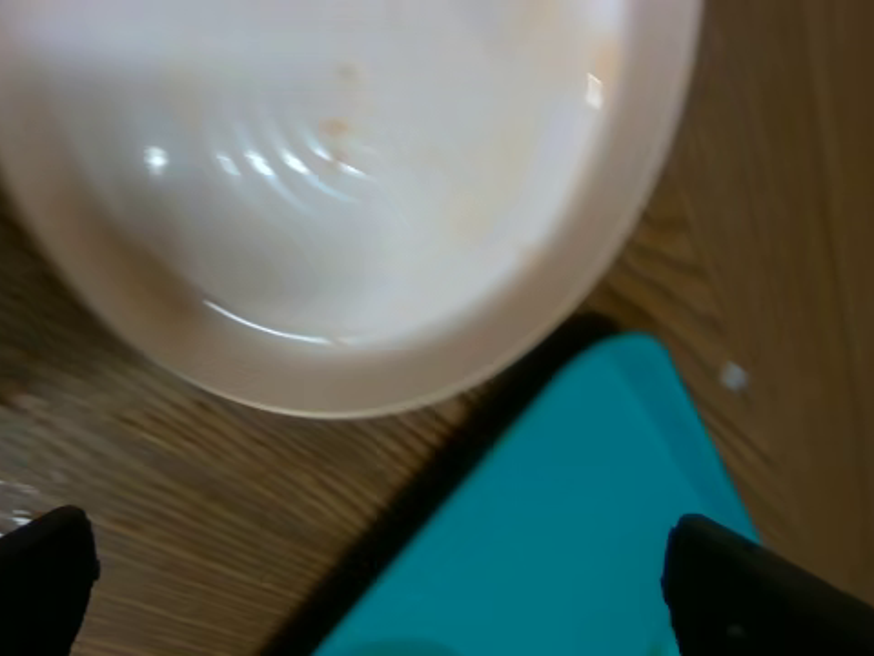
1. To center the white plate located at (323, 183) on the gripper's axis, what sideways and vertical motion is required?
1.4 cm left; 3.8 cm up
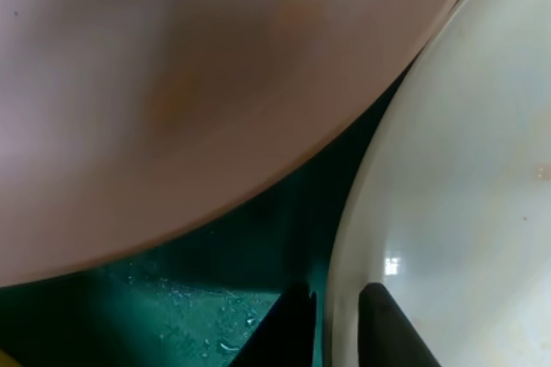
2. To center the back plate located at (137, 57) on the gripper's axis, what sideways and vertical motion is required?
3.5 cm left; 5.0 cm up
